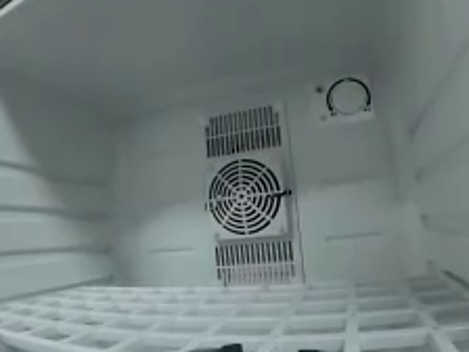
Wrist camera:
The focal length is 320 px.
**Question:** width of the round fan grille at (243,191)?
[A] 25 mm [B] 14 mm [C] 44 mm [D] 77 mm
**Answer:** [D]

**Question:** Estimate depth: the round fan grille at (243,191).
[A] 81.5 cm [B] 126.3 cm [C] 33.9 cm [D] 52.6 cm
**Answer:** [C]

